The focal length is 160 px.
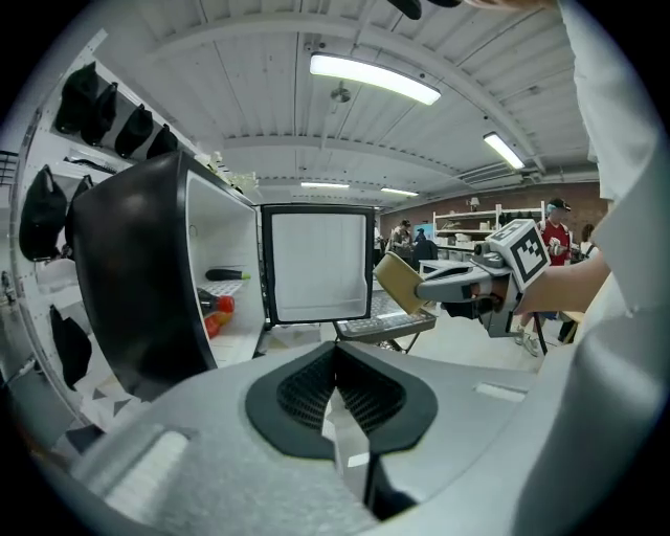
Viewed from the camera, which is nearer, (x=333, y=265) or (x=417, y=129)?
(x=333, y=265)

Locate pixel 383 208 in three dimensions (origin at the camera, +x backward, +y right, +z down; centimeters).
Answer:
(-502.2, 166.1, -196.1)

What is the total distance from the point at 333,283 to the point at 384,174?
420.7 centimetres

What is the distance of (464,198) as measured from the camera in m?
3.28

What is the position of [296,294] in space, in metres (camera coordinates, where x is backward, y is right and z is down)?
(-0.583, -0.142, 0.106)

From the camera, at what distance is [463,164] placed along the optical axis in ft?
8.57

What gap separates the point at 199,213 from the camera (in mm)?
368

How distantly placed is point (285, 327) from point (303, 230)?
410 millimetres

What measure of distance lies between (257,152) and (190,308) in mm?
3573

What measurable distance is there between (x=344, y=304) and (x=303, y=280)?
0.634ft

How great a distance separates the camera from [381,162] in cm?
312.9

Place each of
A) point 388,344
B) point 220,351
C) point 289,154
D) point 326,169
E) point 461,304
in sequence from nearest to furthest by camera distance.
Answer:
1. point 461,304
2. point 220,351
3. point 388,344
4. point 289,154
5. point 326,169

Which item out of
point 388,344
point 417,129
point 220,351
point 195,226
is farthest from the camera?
point 417,129

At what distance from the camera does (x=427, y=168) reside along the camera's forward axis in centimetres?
280.3

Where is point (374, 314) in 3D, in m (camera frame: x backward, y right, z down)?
(-0.982, 0.258, 0.310)

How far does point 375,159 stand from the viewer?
3.00 metres

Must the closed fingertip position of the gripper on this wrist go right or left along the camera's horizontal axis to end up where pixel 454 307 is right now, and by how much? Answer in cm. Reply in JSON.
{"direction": "right", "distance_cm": 18.6}

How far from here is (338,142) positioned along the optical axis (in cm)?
236.5

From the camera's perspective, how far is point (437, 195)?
397.7 cm

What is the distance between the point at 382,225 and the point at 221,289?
555.1 cm

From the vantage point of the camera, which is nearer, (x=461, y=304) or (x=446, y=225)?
(x=461, y=304)

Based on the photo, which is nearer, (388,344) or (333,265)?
(333,265)

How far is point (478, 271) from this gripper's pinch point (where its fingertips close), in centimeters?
20.6

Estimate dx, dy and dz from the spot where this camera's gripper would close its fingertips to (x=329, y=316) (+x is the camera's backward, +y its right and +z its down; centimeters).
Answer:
(-49.8, -2.8, 14.4)

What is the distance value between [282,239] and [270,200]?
4.78 m

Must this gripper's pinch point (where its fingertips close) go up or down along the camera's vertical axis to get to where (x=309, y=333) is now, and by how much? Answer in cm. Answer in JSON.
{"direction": "down", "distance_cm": 21.3}

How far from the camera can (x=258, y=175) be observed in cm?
362.1
